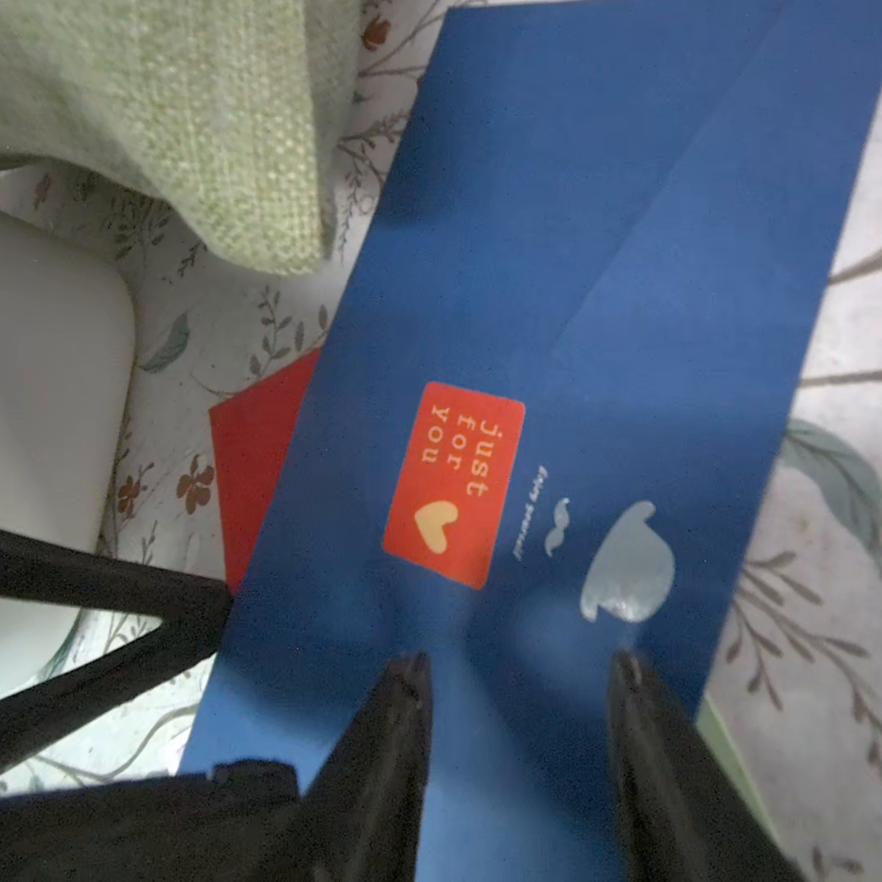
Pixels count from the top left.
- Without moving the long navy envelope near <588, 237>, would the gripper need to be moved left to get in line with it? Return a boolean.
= false
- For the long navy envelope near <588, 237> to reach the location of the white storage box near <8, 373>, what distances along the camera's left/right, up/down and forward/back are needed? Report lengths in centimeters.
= left: 15.8, down: 2.8, forward: 3.3
